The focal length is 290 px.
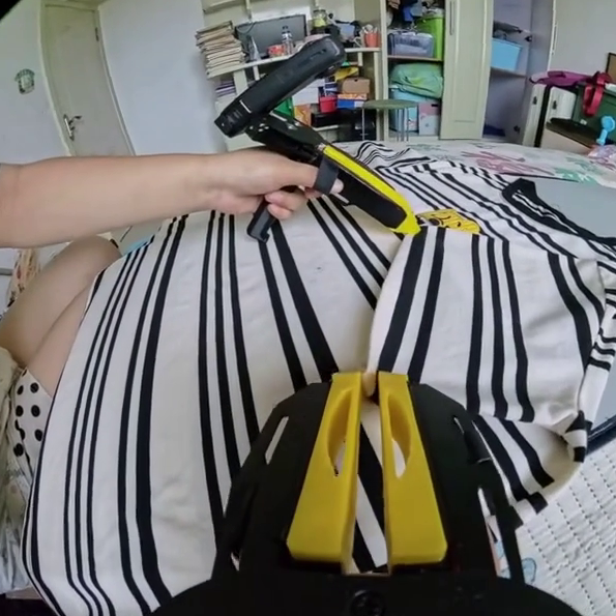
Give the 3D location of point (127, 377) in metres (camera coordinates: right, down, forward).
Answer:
(-0.239, 0.075, 0.344)

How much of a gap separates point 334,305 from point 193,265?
29.3cm

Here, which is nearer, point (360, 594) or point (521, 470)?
point (360, 594)

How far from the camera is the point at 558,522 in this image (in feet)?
0.437

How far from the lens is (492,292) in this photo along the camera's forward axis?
0.307 metres

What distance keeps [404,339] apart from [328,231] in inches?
10.63

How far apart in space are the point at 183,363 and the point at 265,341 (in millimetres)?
104

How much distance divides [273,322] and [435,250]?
9.31 inches

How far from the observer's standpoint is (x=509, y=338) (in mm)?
253

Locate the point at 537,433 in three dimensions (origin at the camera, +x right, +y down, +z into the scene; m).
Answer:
(0.190, 0.096, 0.174)

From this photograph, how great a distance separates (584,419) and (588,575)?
14.1 cm

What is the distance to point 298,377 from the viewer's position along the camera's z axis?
0.919 feet

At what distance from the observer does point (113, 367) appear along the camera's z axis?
14.52 inches

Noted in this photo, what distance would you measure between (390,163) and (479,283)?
1.952 ft

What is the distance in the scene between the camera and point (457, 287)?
0.322 m

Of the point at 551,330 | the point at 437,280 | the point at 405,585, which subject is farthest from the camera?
the point at 437,280

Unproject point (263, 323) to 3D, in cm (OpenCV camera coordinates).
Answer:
(-5.3, 1.7, 35.0)

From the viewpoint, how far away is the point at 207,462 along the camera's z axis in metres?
0.234

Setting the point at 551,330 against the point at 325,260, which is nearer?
the point at 551,330

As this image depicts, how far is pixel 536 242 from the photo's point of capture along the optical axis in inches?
14.95

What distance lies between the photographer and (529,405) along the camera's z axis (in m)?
0.184

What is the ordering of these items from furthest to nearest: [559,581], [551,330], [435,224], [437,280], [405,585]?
[435,224] → [437,280] → [551,330] → [559,581] → [405,585]

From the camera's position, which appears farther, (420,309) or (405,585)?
(420,309)
